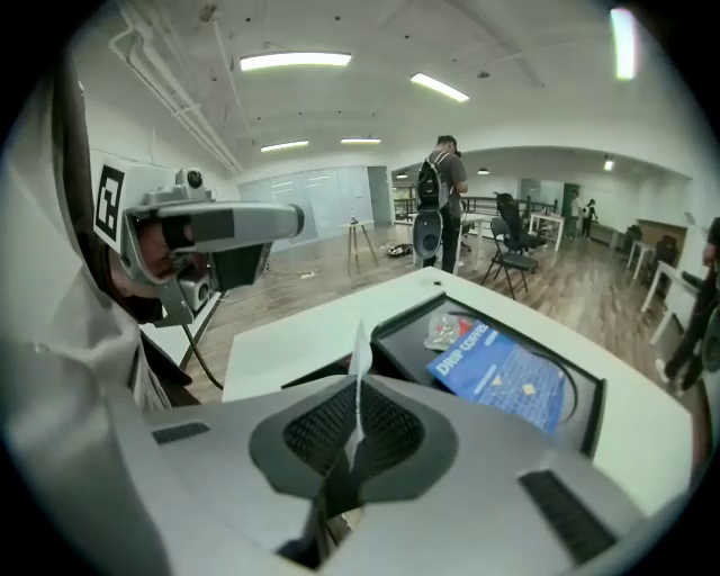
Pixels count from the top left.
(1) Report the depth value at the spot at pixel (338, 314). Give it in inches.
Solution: 15.0 in
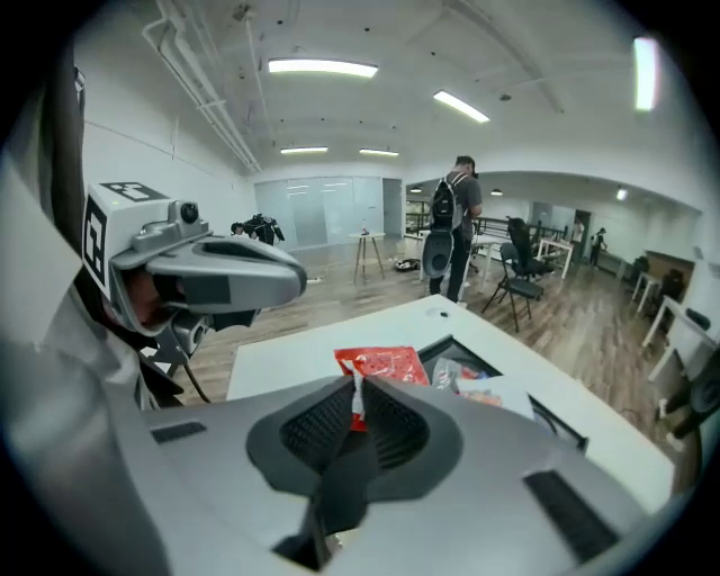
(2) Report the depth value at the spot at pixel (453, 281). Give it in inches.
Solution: 63.9 in
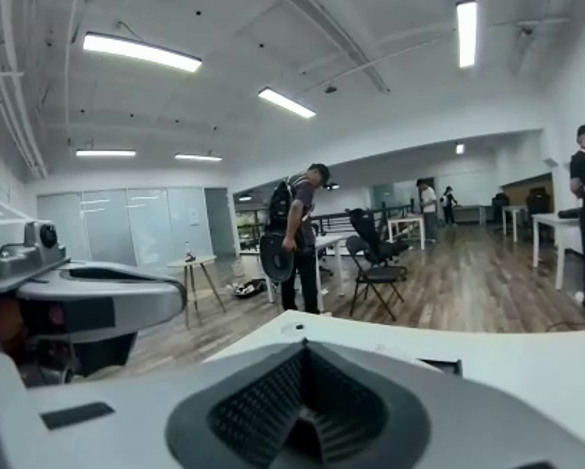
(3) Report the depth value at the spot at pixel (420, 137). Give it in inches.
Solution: 133.8 in
